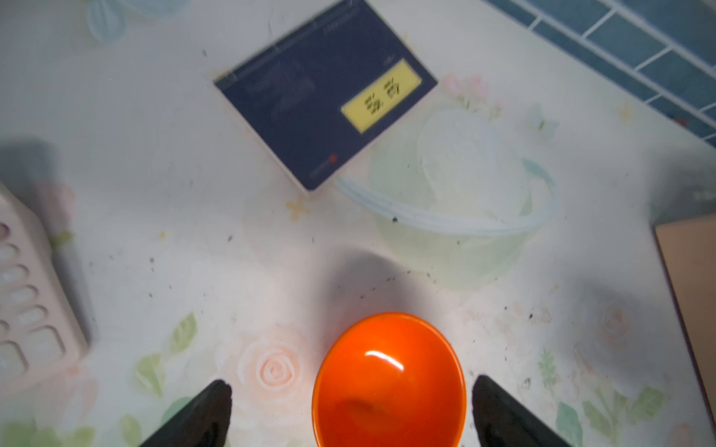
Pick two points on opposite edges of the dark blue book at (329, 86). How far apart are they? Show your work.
Physical size: about 12.9 cm
Opposite edges: (286, 36), (373, 138)
Size in the image = sqrt((373 - 286)^2 + (138 - 36)^2) = 134 px
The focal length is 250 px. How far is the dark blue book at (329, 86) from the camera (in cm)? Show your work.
Depth = focal length * physical size / size in the image = 250 * 12.9 / 134 = 24.1 cm
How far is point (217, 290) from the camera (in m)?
0.208
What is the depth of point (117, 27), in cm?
22.0
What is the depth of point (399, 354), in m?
0.207
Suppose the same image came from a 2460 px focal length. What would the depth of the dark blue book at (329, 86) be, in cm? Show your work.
Depth = focal length * physical size / size in the image = 2460 * 12.9 / 134 = 236.8 cm
